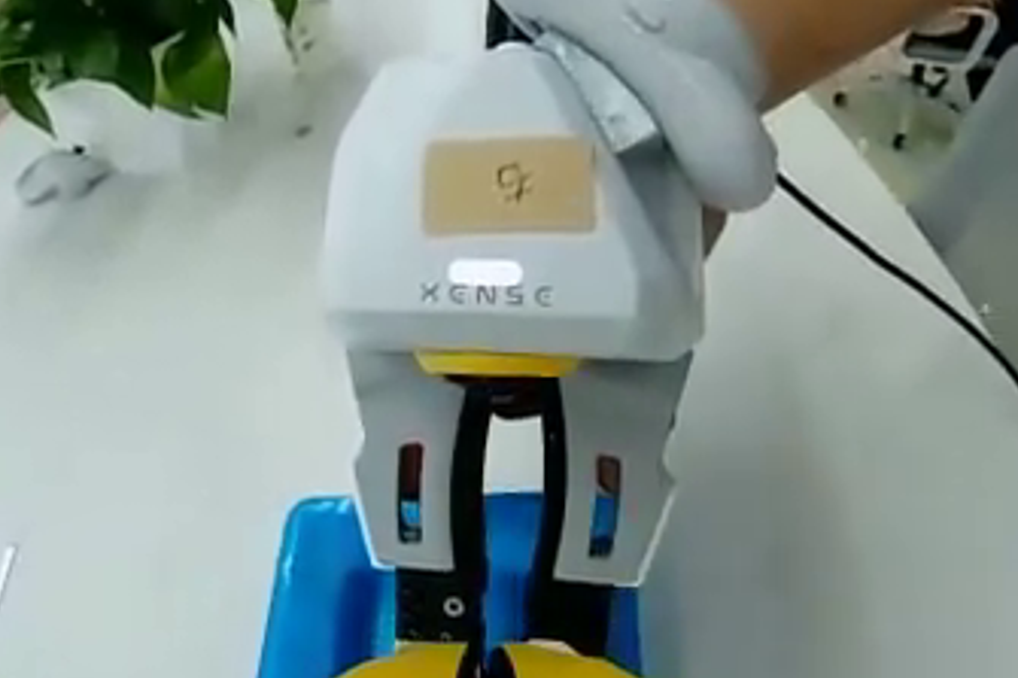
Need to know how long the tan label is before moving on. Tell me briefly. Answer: It comes to about 25 mm.
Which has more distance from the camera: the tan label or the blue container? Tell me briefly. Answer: The blue container is the more distant one.
